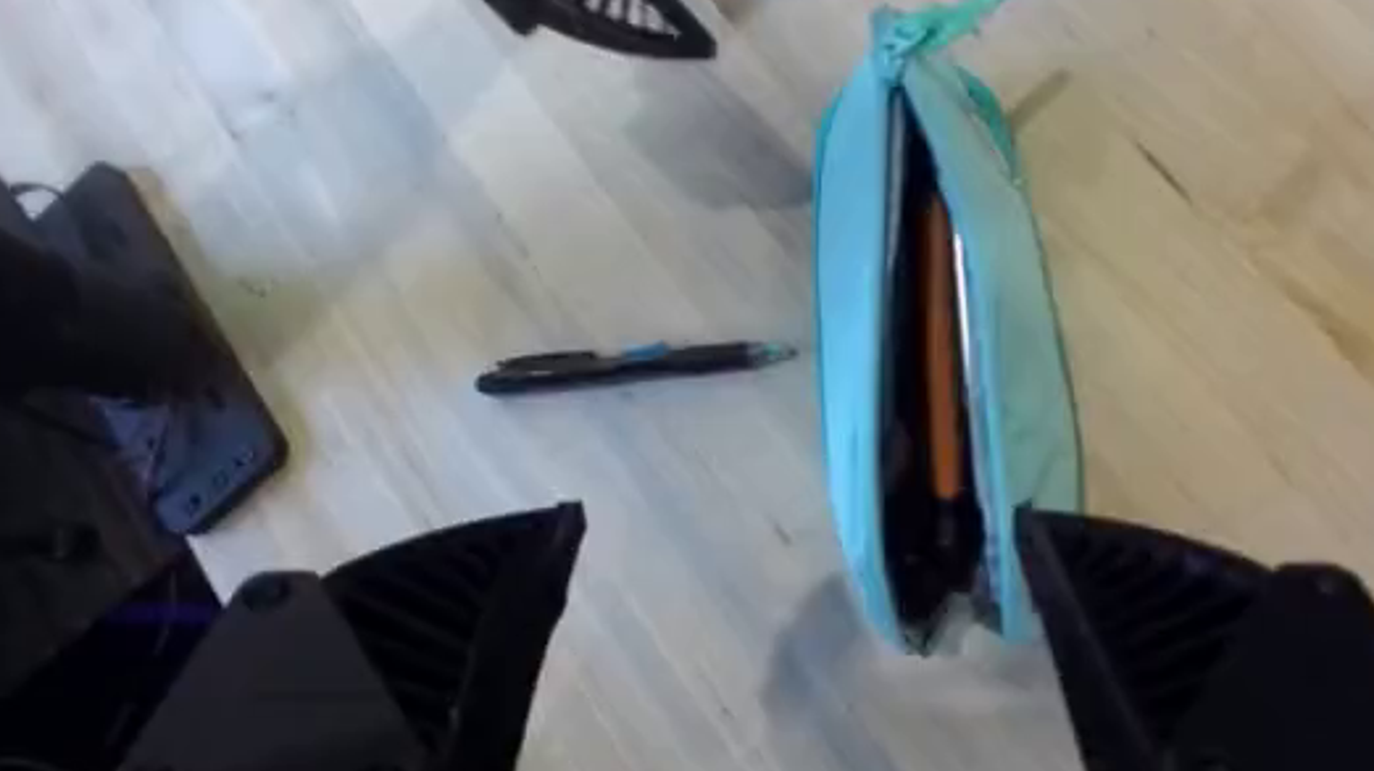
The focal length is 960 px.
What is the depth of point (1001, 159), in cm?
35.5
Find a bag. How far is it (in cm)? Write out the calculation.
Pixel: (922, 482)
Edge pixels: (820, 337), (1052, 307)
Size in pixels = sqrt((1052 - 820)^2 + (337 - 307)^2) = 234 px
Actual size ≈ 7.9 cm
Distance = focal length * actual size / size in pixels = 960 * 7.9 / 234 = 32.4 cm
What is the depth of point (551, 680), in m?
0.42
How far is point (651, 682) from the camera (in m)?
0.41
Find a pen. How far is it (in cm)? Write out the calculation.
Pixel: (548, 372)
Edge pixels: (476, 379), (788, 347)
Size in pixels = sqrt((788 - 476)^2 + (379 - 347)^2) = 314 px
Actual size ≈ 14.1 cm
Distance = focal length * actual size / size in pixels = 960 * 14.1 / 314 = 43.1 cm
